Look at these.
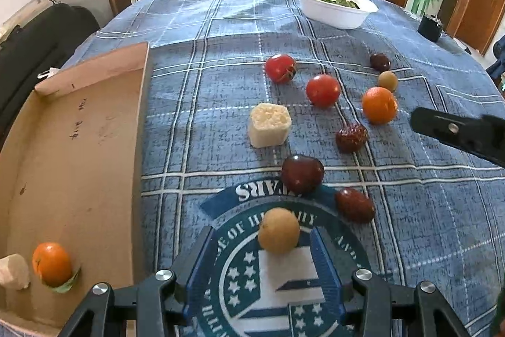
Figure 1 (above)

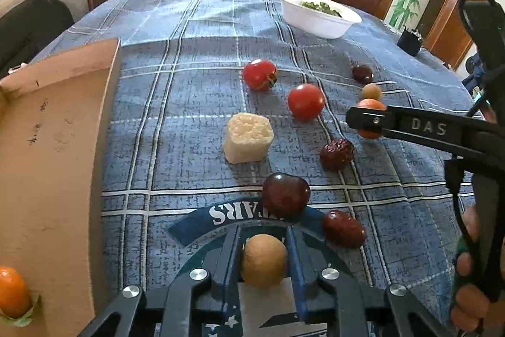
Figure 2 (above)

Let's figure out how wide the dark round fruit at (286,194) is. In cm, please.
2.9 cm
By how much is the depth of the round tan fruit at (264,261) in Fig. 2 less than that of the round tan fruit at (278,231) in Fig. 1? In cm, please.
2.4 cm
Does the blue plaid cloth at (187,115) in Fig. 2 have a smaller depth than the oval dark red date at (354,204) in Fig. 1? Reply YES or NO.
NO
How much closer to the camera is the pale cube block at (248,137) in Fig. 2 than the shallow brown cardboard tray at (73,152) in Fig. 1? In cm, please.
2.6 cm
